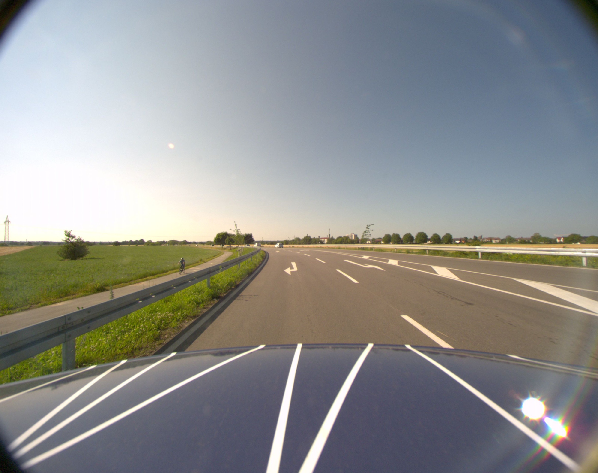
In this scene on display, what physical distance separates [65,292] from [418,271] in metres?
19.5

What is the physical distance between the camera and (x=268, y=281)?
27.7 ft

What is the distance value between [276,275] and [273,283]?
1.75 metres

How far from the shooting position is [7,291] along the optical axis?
12.3 meters

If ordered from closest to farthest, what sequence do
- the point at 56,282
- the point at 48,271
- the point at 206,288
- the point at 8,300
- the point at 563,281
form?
the point at 206,288 → the point at 563,281 → the point at 8,300 → the point at 56,282 → the point at 48,271

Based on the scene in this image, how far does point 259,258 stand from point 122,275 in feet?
39.0

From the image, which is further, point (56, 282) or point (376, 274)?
point (56, 282)

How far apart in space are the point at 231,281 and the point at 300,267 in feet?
15.7

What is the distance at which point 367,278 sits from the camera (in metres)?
8.18

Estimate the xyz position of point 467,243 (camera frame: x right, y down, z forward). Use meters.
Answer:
(24.20, 0.71, 30.28)

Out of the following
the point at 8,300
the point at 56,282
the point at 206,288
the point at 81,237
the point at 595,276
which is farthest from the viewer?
the point at 81,237

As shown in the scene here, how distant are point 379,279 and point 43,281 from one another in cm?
2501

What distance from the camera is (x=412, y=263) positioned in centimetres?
1237

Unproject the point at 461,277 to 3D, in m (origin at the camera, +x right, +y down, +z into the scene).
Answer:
(6.16, 1.45, 8.00)

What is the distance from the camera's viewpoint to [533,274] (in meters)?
8.17

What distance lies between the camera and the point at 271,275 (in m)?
9.84

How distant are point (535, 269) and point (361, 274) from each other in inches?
301

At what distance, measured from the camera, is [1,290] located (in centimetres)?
1297

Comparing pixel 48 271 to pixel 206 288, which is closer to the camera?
pixel 206 288

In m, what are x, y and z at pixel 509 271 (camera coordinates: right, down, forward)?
(8.87, 1.38, 8.90)

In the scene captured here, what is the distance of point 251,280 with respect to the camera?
8.70m

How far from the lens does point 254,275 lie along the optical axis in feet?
32.7

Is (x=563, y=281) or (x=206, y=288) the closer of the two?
(x=206, y=288)
